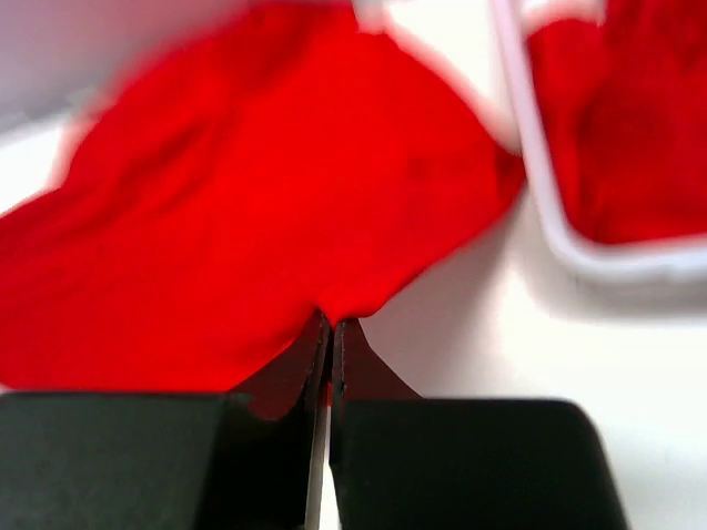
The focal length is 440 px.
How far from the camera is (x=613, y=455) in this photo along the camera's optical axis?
313 mm

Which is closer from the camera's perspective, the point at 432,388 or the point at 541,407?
the point at 541,407

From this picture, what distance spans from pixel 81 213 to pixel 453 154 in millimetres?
389

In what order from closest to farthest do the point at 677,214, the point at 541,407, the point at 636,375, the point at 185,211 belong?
1. the point at 541,407
2. the point at 677,214
3. the point at 636,375
4. the point at 185,211

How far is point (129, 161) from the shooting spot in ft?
1.529

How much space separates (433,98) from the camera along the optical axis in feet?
1.352

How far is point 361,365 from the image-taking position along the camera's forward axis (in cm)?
9.4

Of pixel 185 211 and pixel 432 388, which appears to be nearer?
pixel 432 388

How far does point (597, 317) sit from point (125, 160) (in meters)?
0.483

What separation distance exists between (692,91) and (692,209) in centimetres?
9.6

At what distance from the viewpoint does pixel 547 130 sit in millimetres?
287

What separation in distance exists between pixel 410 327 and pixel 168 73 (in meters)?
0.403

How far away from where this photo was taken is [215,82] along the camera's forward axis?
18.82 inches

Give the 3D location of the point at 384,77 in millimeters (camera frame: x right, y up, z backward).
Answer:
(31, 189, -437)

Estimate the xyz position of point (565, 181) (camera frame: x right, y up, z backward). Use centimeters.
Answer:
(13.5, 5.3, -27.5)

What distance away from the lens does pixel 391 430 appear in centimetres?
3.2

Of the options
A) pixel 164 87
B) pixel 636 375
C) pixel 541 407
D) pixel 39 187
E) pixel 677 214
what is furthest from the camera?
pixel 39 187

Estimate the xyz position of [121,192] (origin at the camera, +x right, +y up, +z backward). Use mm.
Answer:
(-246, 77, -460)

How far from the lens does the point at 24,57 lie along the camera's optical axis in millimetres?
526

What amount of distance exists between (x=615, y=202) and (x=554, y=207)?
0.138 ft

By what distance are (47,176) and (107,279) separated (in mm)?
245

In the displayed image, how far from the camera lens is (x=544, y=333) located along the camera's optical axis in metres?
0.347

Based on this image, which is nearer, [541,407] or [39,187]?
[541,407]
